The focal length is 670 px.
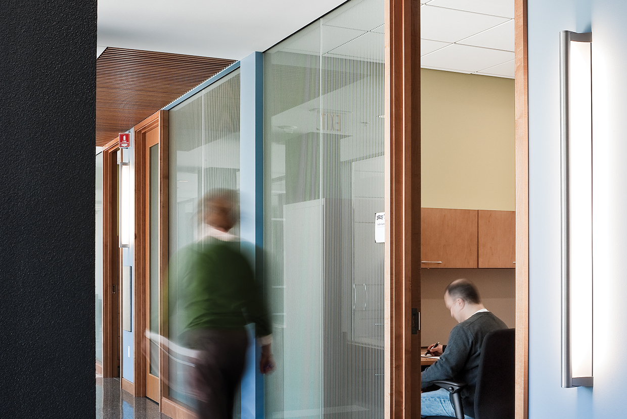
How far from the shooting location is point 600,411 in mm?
2072

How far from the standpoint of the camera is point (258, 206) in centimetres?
490

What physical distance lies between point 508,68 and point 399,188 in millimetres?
3098

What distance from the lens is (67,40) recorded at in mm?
1226

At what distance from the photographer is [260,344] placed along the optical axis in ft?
11.4

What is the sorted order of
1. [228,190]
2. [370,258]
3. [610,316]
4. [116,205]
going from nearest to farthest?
[610,316] → [370,258] → [228,190] → [116,205]

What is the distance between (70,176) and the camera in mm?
1212

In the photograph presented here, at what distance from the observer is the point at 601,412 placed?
2.07 meters

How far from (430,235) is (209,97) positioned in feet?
7.50

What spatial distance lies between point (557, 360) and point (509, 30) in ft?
10.1

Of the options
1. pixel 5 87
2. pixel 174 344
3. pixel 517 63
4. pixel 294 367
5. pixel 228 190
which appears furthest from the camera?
pixel 174 344

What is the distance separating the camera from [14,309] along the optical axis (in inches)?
45.7

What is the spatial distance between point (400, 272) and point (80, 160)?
7.34 feet

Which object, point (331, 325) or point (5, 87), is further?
point (331, 325)

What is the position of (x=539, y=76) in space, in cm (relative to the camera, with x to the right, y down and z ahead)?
(79, -47, 236)

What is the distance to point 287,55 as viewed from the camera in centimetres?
458

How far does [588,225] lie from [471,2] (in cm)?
252

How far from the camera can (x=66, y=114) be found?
3.99ft

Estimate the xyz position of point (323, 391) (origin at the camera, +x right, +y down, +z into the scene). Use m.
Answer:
(0.06, 1.11, 4.08)

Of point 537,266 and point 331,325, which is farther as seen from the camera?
point 331,325

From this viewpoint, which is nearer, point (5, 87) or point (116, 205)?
point (5, 87)

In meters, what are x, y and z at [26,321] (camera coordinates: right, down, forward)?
(-0.50, 0.19, 1.17)

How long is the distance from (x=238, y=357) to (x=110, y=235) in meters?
6.21
